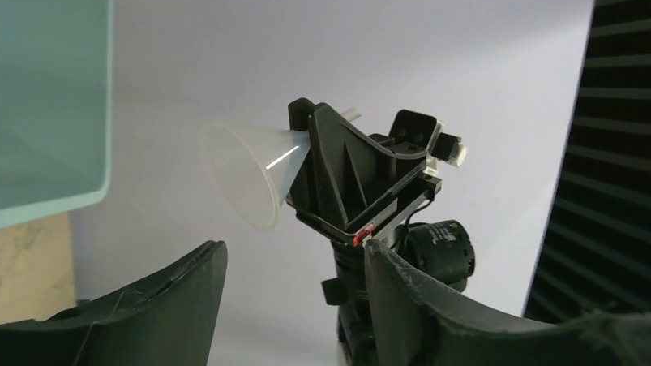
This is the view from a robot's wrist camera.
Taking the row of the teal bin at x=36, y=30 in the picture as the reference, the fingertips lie below it.
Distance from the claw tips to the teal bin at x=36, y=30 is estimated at 35.9 cm.
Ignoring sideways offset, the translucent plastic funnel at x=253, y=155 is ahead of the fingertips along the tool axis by 5.6 cm.
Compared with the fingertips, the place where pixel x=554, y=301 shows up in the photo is lower.
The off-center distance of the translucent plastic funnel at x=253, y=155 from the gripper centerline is 2.4 cm left.
